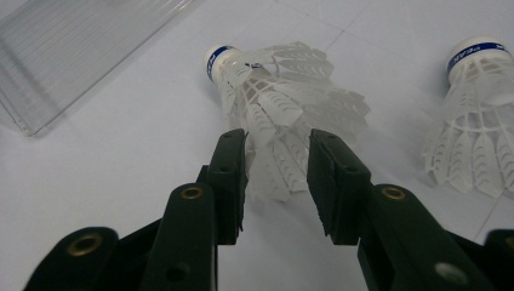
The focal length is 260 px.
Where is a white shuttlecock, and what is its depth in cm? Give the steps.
Pixel: (468, 150)
Endpoints: (469, 39), (469, 189)
Apparent span = 189 - 39 = 150 px
Physical span ≈ 7.7 cm
Distance = focal length × physical span / apparent span = 260 × 7.7 / 150 = 13.3 cm
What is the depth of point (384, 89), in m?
0.16
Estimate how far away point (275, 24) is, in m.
0.19
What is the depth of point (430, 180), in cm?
13.3
